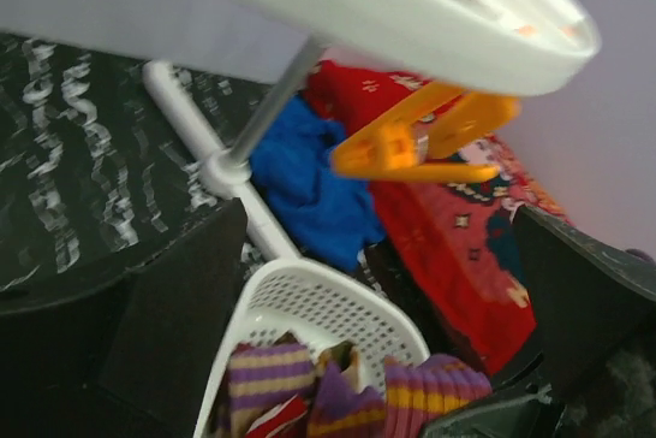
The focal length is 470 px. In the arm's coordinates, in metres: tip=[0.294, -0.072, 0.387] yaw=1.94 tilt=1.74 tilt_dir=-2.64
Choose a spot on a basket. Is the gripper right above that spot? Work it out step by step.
Basket: pixel (300, 296)
Spot straight below the gripper: below the picture
Offset right in the picture ≈ 0.135 m
Offset up in the picture ≈ 0.215 m
Picture right, in the arm's axes = (cos(yaw), sin(yaw)) = (cos(1.94), sin(1.94)) = (-0.361, 0.933)
Picture up, in the arm's axes = (-sin(yaw), cos(yaw)) = (-0.933, -0.361)
Move = offset right * picture right + offset up * picture up = 0.135 * (-0.361, 0.933) + 0.215 * (-0.933, -0.361) = (-0.249, 0.048) m
Goal = tip + move = (0.294, -0.072) + (-0.249, 0.048) = (0.045, -0.024) m
Distance to move = sqrt((-0.249)^2 + 0.048^2) = 0.254 m
Lined up (within 0.02 m)? 0.254 >= 0.02, so no
